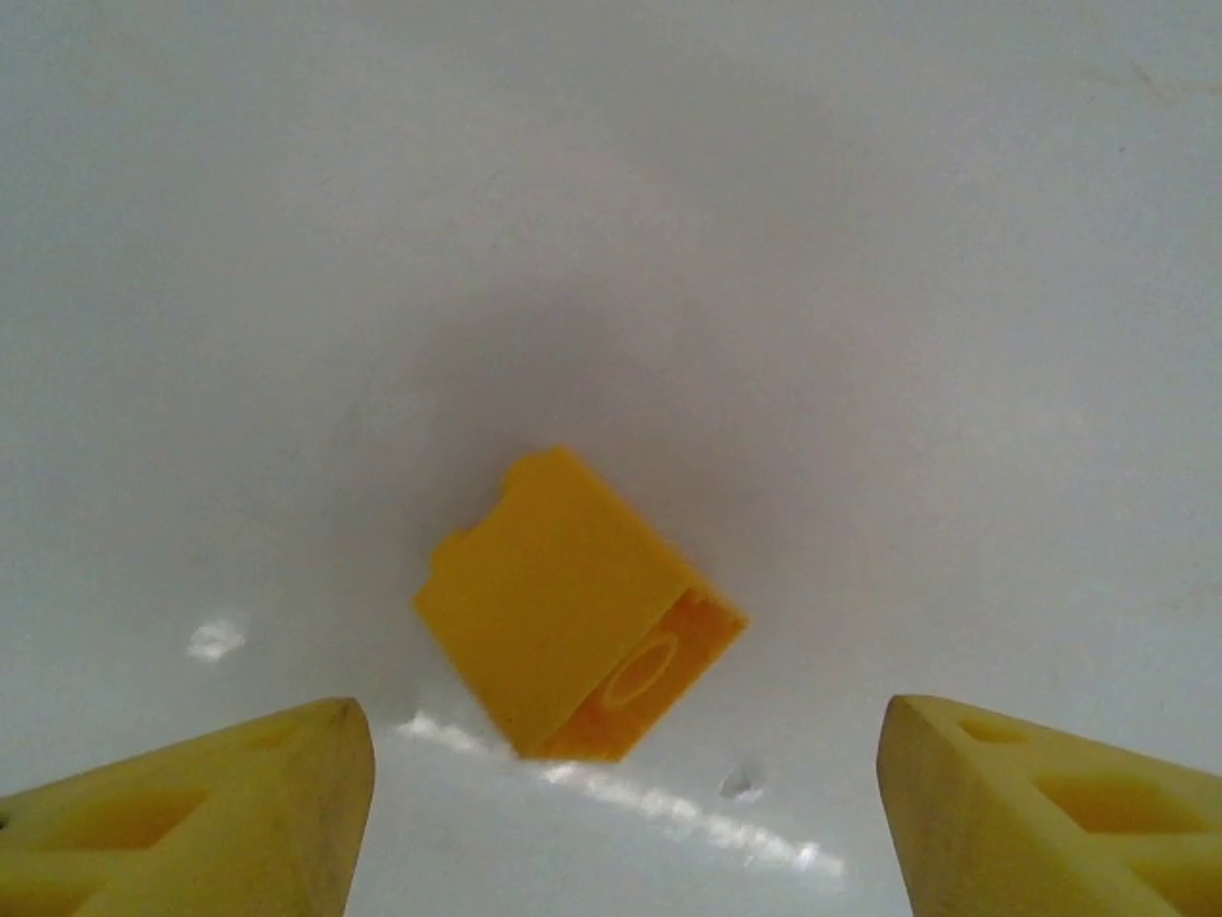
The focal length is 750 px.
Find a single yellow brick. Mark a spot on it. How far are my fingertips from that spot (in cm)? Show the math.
Where the fingertips would meet: at (624, 736), depth ~ 9.4 cm
Single yellow brick: at (571, 608), depth ~ 9.4 cm
Ahead = object depth - fingertip depth = 9.4 - 9.4 = 0.0 cm
Right of the fingertips ~ -0.7 cm
Down from the fingertips ~ -1.6 cm
Straight-line distance = sqrt(ahead**2 + right**2 + down**2) = sqrt(0.0**2 + (-0.7)**2 + (-1.6)**2) = 1.7 cm
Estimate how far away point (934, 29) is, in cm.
11.7
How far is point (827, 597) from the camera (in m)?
0.127
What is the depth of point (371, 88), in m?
0.107
